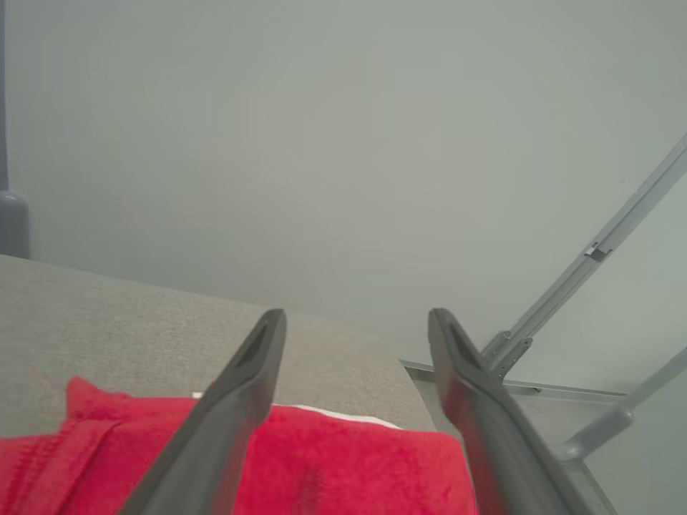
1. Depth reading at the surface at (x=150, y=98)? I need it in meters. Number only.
0.462
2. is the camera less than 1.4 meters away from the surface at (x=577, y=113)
yes
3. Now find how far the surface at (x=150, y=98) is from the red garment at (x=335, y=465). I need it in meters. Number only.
0.492
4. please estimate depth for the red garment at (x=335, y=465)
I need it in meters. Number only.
0.148
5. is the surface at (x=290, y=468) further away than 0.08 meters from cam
yes
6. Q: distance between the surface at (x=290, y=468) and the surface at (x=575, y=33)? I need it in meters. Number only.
0.657
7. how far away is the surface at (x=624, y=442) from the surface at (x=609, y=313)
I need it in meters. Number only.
0.294
